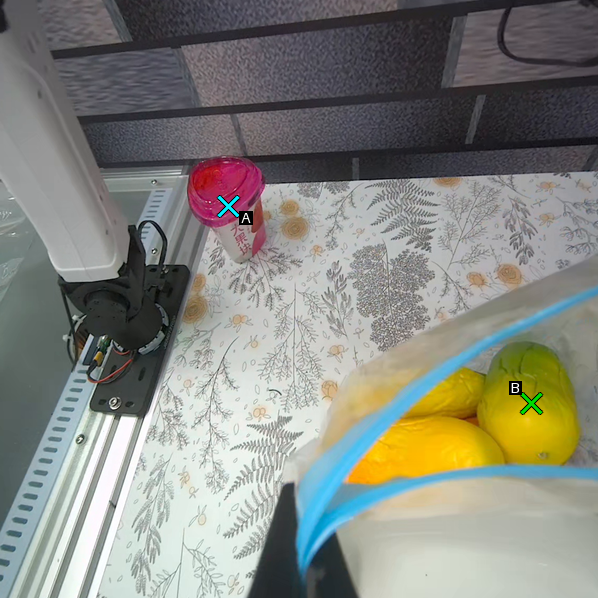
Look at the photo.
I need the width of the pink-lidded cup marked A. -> ~8.7 centimetres.
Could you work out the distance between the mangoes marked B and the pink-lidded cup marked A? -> ~33.9 centimetres.
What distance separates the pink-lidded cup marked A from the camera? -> ~41.0 centimetres.
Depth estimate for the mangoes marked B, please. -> ~25.8 centimetres.
